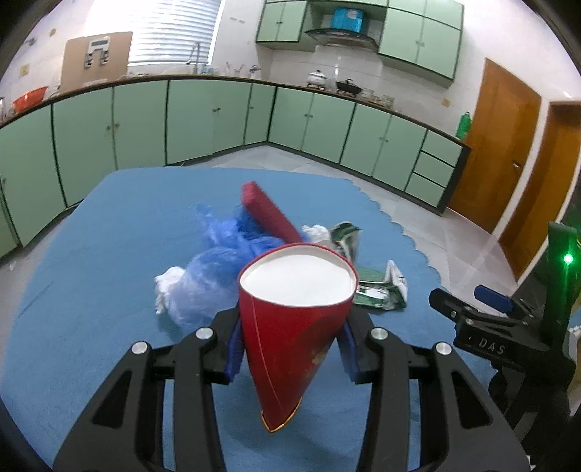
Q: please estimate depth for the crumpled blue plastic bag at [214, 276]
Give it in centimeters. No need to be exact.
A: The camera is 16 centimeters from the crumpled blue plastic bag at [214, 276].
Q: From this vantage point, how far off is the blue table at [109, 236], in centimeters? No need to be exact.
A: It's 22 centimeters away.
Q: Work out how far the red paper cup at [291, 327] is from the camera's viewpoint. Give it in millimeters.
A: I'd estimate 80 millimeters.
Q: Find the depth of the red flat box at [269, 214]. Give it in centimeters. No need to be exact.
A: Roughly 19 centimeters.
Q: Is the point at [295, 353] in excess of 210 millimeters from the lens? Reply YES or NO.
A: NO
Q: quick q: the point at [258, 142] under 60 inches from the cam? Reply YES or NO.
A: NO
